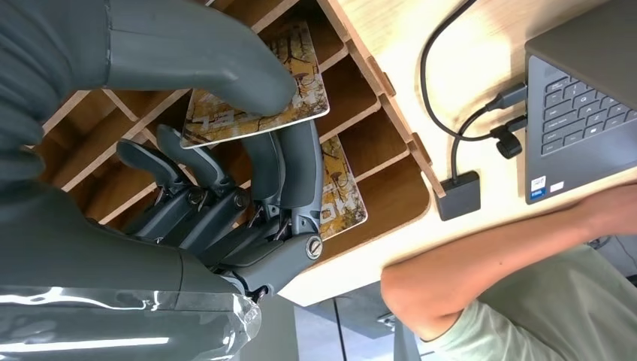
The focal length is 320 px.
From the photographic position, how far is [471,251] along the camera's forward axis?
0.39m

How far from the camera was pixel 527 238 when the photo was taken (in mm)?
372

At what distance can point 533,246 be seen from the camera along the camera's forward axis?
14.55 inches

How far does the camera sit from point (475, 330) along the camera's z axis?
1.310 ft

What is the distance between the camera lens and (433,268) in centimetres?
39.4

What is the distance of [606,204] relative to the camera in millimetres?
360

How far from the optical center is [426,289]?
1.283 ft

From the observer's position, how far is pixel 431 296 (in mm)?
390

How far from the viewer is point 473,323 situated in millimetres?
399

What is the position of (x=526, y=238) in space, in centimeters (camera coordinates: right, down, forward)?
(24.3, 6.2, 37.2)
